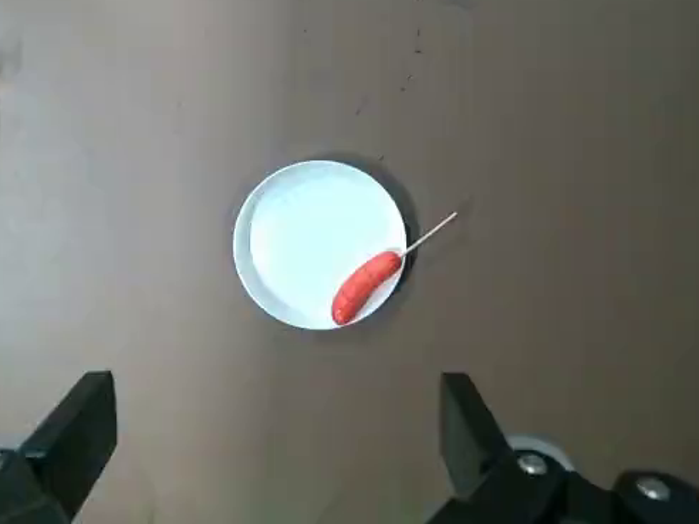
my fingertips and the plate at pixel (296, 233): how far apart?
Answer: 44.2cm.
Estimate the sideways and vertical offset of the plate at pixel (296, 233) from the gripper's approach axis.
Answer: Left: 1.0cm and down: 4.8cm.
